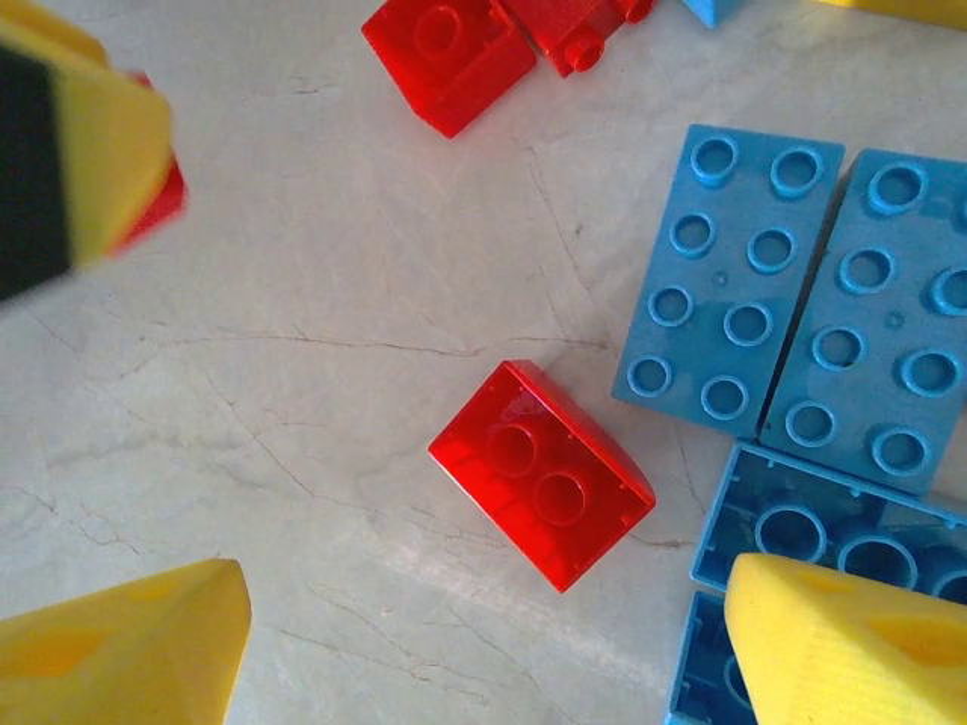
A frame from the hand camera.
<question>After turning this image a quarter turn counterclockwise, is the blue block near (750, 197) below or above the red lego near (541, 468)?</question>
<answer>above</answer>
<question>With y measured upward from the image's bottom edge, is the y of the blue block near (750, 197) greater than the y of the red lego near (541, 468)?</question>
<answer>yes</answer>
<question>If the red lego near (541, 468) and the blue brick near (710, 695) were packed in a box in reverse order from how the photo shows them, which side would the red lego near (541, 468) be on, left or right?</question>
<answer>right</answer>
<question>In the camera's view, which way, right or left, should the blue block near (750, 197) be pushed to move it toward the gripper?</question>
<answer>left</answer>
